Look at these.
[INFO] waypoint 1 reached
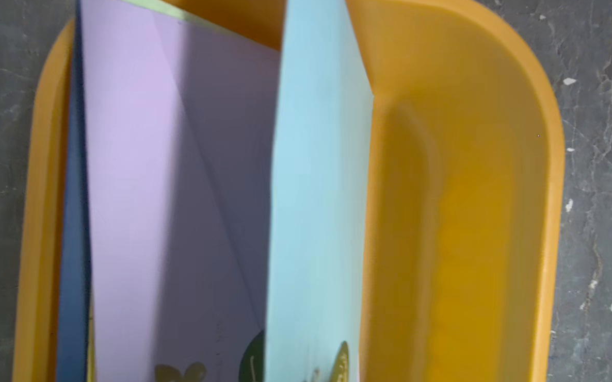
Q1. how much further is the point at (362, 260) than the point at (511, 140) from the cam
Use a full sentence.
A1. The point at (362, 260) is more remote from the camera than the point at (511, 140) by 2.7 centimetres.

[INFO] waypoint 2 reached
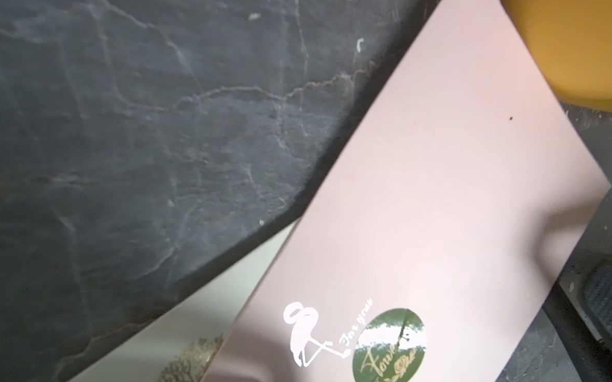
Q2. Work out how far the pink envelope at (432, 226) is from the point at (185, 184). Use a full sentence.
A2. The distance of the pink envelope at (432, 226) from the point at (185, 184) is about 8.0 centimetres.

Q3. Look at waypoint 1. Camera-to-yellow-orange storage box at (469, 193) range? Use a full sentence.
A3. Measured from the camera, the yellow-orange storage box at (469, 193) is 14.5 centimetres away.

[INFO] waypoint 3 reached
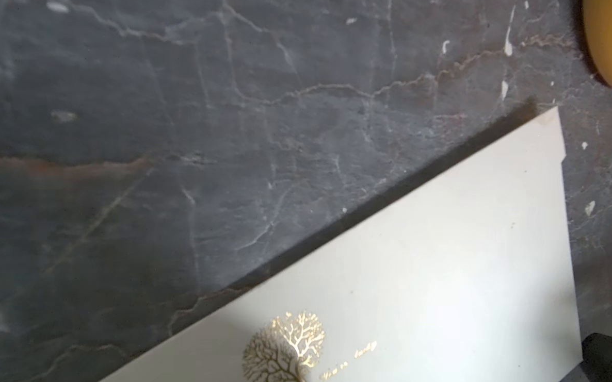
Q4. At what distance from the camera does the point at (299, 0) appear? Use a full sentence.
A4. The z-distance from the camera to the point at (299, 0) is 8.8 centimetres.

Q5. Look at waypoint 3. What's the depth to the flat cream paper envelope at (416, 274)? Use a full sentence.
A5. The camera sees the flat cream paper envelope at (416, 274) at a depth of 11.1 centimetres.

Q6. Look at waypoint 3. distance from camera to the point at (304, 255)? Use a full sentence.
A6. The camera sees the point at (304, 255) at a depth of 9.5 centimetres.

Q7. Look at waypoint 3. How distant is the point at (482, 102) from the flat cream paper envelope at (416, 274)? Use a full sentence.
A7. Measured in 3D, the distance from the flat cream paper envelope at (416, 274) to the point at (482, 102) is 5.7 centimetres.

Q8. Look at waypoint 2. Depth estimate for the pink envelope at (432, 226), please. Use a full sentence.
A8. From where the picture was taken, the pink envelope at (432, 226) is about 11.6 centimetres away.

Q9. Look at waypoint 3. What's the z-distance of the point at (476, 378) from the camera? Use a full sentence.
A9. In camera coordinates, the point at (476, 378) has a depth of 13.0 centimetres.

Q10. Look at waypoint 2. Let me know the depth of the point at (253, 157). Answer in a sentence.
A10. The distance from the camera to the point at (253, 157) comes out to 8.7 centimetres.

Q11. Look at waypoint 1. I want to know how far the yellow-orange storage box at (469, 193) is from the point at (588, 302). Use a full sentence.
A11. The distance of the yellow-orange storage box at (469, 193) from the point at (588, 302) is about 10.3 centimetres.

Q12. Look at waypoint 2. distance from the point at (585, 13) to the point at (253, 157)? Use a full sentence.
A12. A straight line from the point at (585, 13) to the point at (253, 157) would be 10.7 centimetres long.

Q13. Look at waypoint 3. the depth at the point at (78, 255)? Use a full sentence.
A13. Along the camera's viewing axis, the point at (78, 255) is 7.1 centimetres out.

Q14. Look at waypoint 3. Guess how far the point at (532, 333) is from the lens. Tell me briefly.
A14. The point at (532, 333) is at a depth of 14.3 centimetres.

